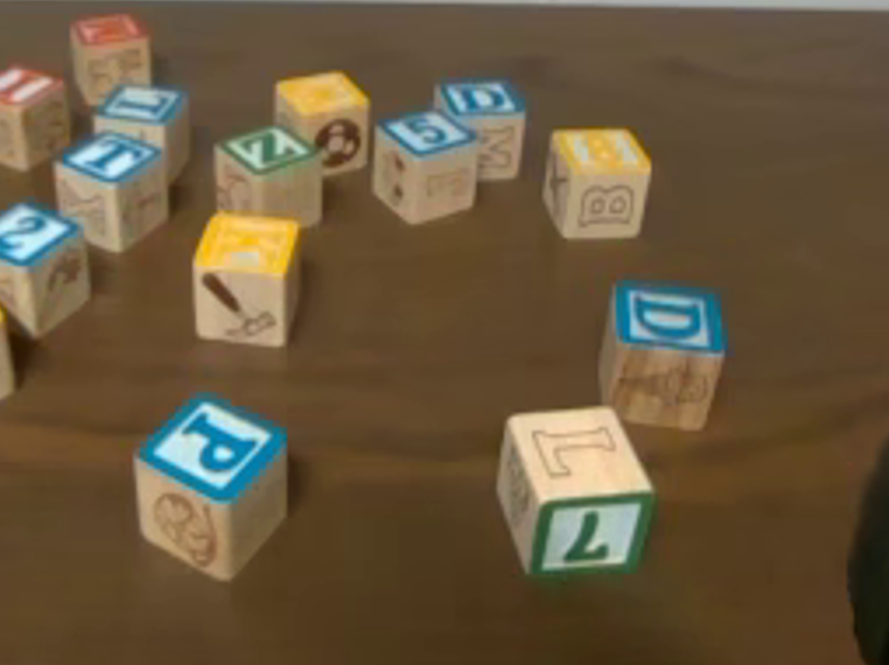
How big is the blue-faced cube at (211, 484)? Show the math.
True size ≈ 4.0 cm
Edge pixels: (172, 551), (253, 415)
Size in the image = √((253 − 172)² + (551 − 415)²) = 158 px
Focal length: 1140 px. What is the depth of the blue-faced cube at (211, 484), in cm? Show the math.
Depth = focal length × true size / size in the image = 1140 × 4.0 / 158 = 28.9 cm
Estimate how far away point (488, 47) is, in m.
0.567
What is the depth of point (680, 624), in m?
0.281
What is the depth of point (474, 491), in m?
0.318
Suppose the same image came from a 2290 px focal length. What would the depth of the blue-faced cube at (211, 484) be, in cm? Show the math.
Depth = focal length × true size / size in the image = 2290 × 4.0 / 158 = 58.0 cm
